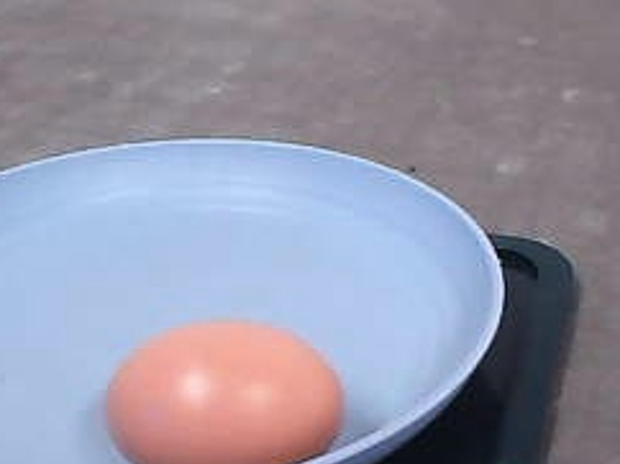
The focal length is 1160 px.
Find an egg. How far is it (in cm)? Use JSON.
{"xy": [216, 401], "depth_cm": 28.1}
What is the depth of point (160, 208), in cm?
41.7
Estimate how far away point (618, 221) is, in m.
0.447
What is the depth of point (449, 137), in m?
0.511
